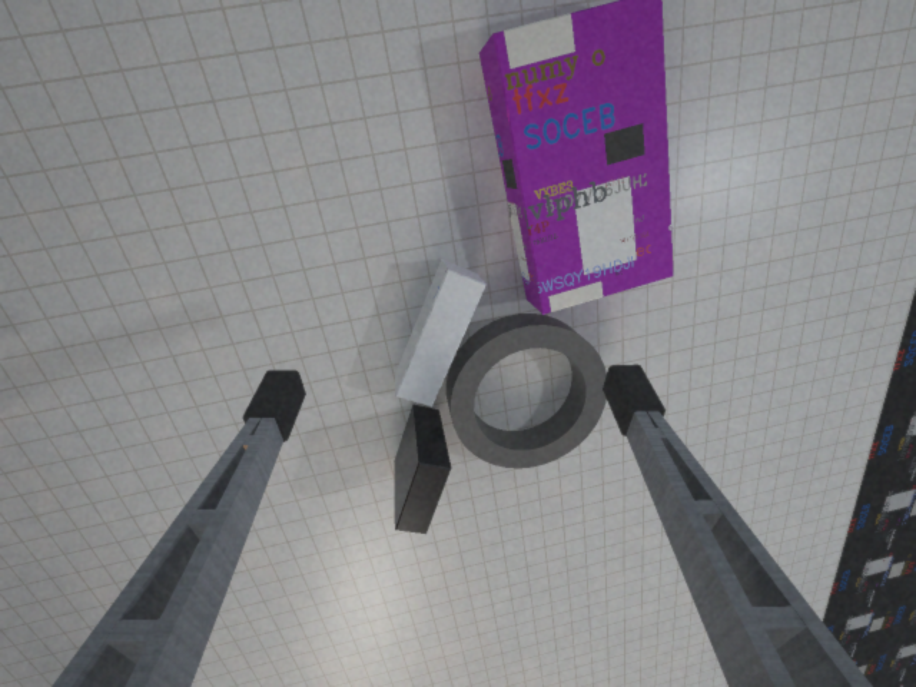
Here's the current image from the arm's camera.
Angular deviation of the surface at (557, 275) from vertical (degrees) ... 90
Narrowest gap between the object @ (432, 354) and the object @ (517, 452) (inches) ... 0.4
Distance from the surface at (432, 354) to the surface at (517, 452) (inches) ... 3.9
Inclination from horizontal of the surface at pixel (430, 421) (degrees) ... 90
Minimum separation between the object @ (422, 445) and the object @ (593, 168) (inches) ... 3.8
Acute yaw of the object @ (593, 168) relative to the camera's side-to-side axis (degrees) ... 76
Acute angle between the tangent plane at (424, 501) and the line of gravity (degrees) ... 90
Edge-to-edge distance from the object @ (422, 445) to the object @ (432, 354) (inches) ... 0.6
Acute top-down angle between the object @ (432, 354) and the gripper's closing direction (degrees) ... 66
